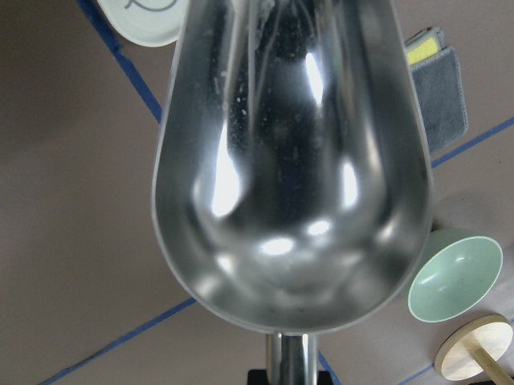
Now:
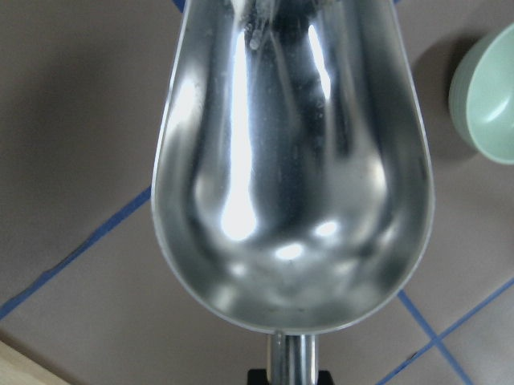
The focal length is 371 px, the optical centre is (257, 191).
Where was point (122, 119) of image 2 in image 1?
[151, 273]
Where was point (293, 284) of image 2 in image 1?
moved
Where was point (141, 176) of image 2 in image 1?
[157, 309]
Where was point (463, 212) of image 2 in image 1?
[389, 333]
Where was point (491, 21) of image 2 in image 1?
[439, 220]
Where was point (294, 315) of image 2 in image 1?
moved
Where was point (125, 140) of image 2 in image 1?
[150, 286]
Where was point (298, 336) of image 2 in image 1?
moved
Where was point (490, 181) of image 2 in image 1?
[413, 315]
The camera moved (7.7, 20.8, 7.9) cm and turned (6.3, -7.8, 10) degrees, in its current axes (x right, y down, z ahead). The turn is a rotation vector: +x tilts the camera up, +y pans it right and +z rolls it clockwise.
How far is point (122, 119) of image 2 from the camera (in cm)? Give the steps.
Match in image 1: (151, 273)
Lens distortion: small
Without the rotation = (151, 273) rotated by (-6.3, 7.8, -10) degrees = (220, 327)
Disparity in y = 327 − 119 = 208 px
Pixels from centre = 327 − 191 = 136 px
Depth = (focal length × move down − pixels from centre × move ahead) / disparity = (371 × 20.8 − 136 × 7.9) / 208 = (7716.8 − 1074.4) / 208 = 6642.4 / 208 = 31.9 cm
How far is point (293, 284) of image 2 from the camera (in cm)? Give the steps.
Match in image 1: it moved, so can't triangulate
Estimated depth ≈ 16.2 cm
